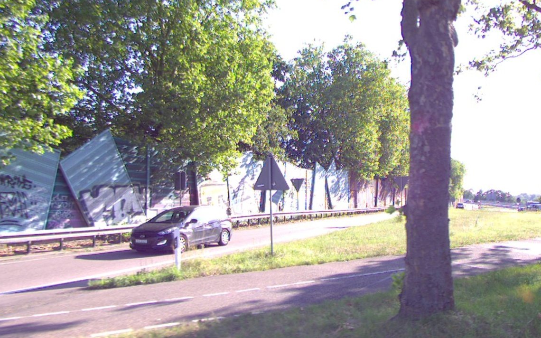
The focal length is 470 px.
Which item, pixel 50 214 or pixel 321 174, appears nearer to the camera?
pixel 50 214

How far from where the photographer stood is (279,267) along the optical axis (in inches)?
444

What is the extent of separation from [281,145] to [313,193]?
5.93 m

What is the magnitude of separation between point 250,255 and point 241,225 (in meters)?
14.8

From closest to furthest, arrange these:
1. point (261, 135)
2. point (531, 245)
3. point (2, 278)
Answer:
point (2, 278), point (531, 245), point (261, 135)

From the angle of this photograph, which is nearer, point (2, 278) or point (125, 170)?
point (2, 278)

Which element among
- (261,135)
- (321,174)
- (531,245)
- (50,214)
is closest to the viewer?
(531,245)

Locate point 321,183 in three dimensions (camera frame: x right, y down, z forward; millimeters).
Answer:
(4757, 1333, 43075)

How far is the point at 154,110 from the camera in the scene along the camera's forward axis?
2360 cm

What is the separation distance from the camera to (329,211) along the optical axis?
44.1 meters

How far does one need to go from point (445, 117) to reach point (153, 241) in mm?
12396

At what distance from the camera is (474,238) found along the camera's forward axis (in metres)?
17.3

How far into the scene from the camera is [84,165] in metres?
18.9

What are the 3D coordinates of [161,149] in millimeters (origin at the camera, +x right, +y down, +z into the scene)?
(-5172, -884, 22754)

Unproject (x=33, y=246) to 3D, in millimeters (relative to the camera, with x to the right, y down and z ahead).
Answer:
(-8131, 2583, 16507)

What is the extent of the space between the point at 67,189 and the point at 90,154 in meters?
1.65

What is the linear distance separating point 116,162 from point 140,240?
19.4 feet

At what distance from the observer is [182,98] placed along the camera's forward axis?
67.1ft

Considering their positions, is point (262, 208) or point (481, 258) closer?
point (481, 258)

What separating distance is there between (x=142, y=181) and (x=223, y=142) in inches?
167

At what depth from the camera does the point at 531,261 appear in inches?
440

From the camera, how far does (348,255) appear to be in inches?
517

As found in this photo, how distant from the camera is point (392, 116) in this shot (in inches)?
2286
